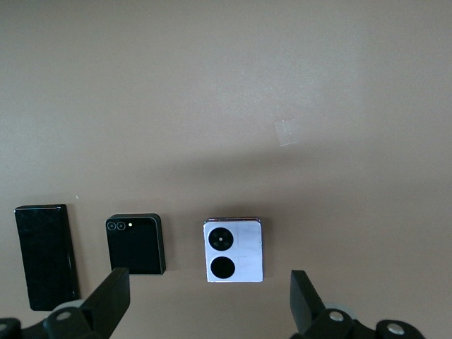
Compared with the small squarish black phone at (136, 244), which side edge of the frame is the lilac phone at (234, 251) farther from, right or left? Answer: left
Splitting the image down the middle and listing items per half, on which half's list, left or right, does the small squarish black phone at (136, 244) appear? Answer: left
